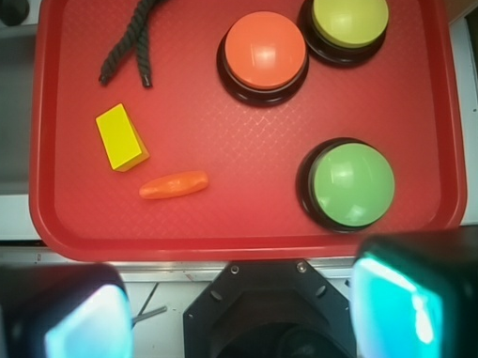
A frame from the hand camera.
the orange-topped button at (264,54) span across: 7.2 cm
the yellow wedge grasp width: 3.3 cm
depth to the pale green domed button at (351,184): 25.3 cm
Euclidean distance the red tray at (240,233) to the yellow-topped button at (349,12): 22.3 cm
